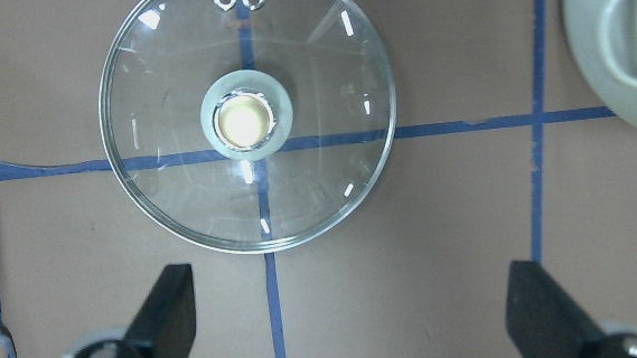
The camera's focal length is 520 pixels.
fingertips to the lid at (247, 92) (centimetres; positive means right and down and forward): (-6, -3, 22)
